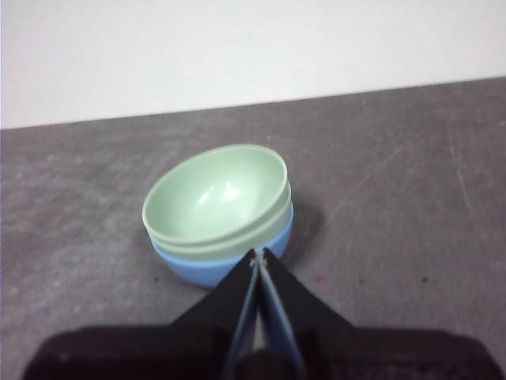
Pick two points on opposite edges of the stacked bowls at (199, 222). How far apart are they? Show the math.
Real span ≈ 12.8 cm
Endpoints: (151, 244), (289, 182)
Span in the image = √((289 − 151)² + (244 − 182)²) = 151 px
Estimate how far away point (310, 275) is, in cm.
33.4
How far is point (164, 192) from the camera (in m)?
0.356
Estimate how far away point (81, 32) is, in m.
0.734
